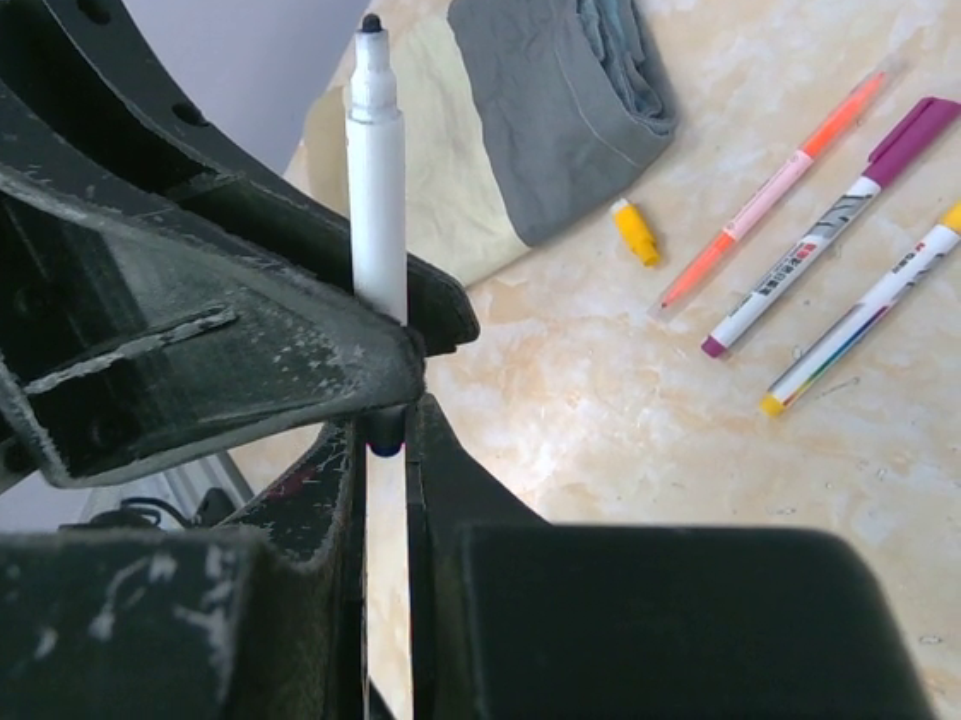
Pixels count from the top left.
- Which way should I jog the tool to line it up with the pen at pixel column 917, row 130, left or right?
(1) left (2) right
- 2
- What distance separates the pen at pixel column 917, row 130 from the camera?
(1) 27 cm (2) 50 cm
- 1
